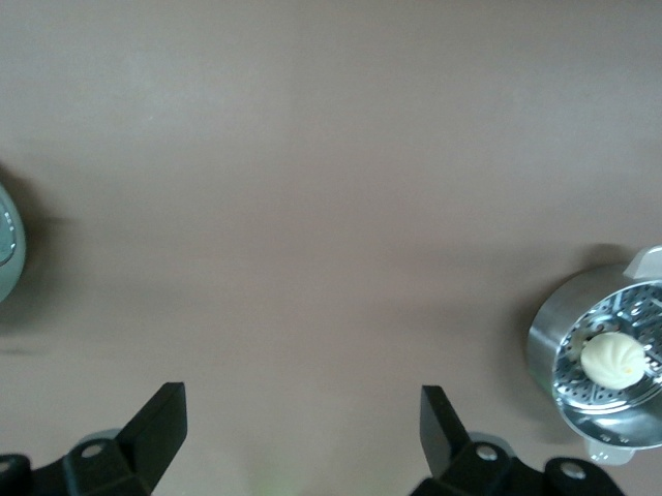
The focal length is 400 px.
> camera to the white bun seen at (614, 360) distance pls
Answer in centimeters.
53 cm.
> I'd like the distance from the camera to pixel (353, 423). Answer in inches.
24 in.
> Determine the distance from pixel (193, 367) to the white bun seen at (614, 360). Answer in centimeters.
59 cm.
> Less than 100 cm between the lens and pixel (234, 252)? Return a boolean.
True
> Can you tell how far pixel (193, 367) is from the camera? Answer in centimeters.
59 cm.
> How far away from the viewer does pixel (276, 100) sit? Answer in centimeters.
51 cm.
